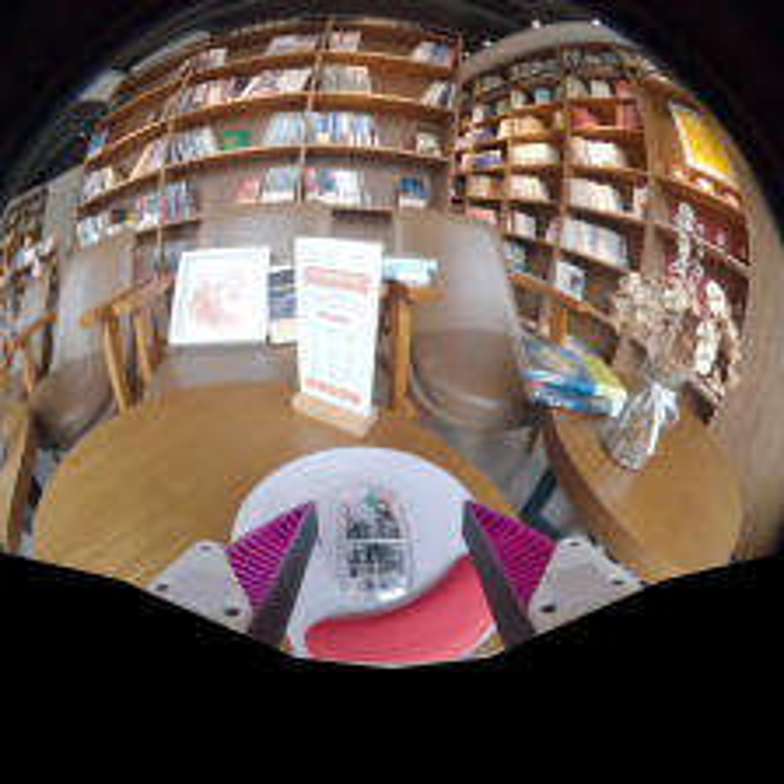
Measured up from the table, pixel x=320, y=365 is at 68 mm.
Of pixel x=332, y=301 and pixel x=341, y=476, pixel x=341, y=476 is lower.
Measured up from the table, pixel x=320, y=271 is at 184 mm.
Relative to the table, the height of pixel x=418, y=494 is 0 mm.
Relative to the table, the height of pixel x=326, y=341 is 103 mm.
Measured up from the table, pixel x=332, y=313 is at 138 mm.
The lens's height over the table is 242 mm.
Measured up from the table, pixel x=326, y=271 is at 185 mm.
